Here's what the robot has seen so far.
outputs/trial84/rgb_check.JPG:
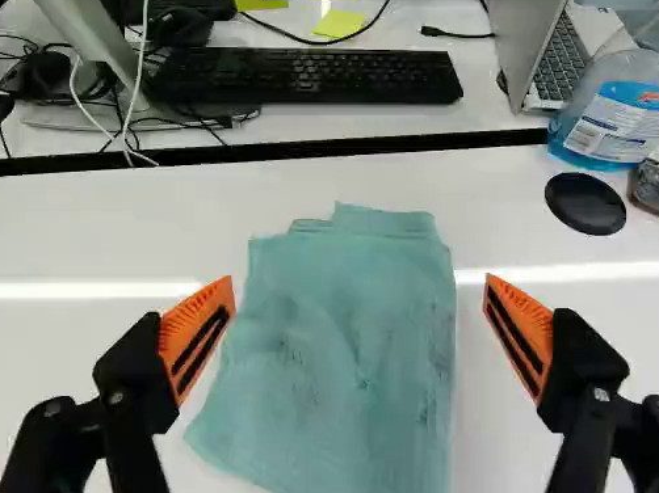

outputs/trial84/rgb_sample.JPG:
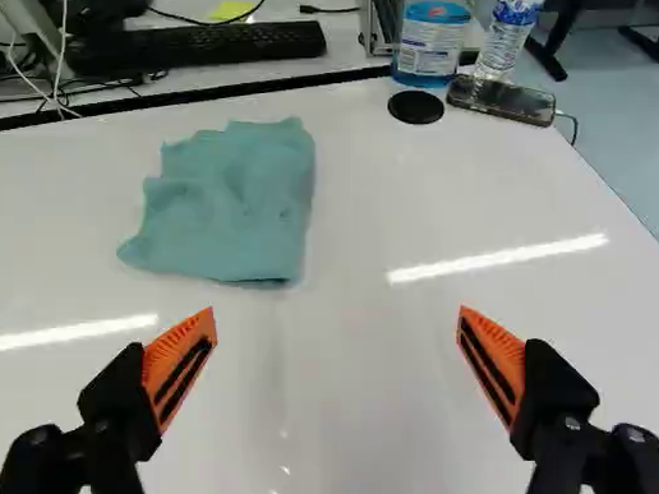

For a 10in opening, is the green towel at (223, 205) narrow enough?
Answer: Yes
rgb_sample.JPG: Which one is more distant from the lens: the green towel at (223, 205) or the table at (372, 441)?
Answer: The green towel
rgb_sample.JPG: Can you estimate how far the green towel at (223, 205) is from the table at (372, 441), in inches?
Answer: 11.1in
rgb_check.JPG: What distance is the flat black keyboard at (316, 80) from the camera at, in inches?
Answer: 17.5in
